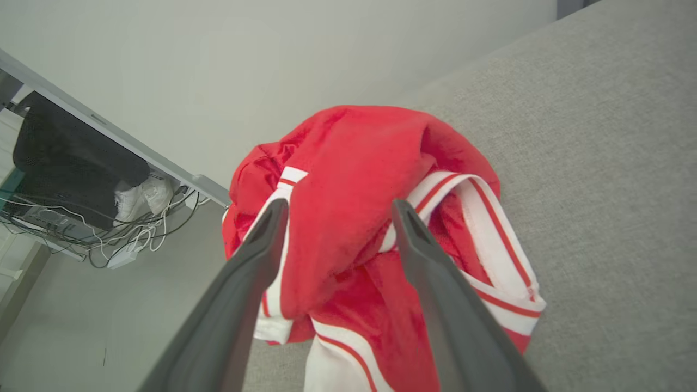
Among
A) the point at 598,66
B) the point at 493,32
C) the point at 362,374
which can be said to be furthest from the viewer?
the point at 493,32

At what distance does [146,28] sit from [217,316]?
2.048 feet

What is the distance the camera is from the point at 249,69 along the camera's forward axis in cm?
55.3

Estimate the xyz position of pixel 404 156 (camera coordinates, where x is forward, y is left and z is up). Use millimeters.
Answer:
(131, -28, 16)

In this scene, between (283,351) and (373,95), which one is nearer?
(283,351)

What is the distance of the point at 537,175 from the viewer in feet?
0.62

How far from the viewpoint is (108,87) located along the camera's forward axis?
0.56 meters

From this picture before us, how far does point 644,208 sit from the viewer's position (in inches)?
5.78

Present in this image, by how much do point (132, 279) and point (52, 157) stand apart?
0.71m

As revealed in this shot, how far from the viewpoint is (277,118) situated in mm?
663

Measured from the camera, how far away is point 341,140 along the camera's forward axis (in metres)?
0.16

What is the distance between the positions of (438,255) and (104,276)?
2127 millimetres

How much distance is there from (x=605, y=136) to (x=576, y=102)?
0.04m

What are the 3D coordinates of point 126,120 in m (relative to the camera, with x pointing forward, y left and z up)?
(0.633, 0.543, 0.167)

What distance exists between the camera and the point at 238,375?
6.2 centimetres

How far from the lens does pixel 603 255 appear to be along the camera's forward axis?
0.15 m

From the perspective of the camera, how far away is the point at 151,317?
115.3cm

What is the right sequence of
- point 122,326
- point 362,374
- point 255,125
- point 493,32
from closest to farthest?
point 362,374 < point 493,32 < point 255,125 < point 122,326

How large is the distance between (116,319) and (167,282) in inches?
15.75

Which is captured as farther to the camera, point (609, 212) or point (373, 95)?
point (373, 95)

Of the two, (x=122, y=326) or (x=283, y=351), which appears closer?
(x=283, y=351)

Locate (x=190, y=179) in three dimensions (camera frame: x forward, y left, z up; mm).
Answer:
(805, 478, 26)

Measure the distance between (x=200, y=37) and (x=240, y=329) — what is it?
0.59 meters
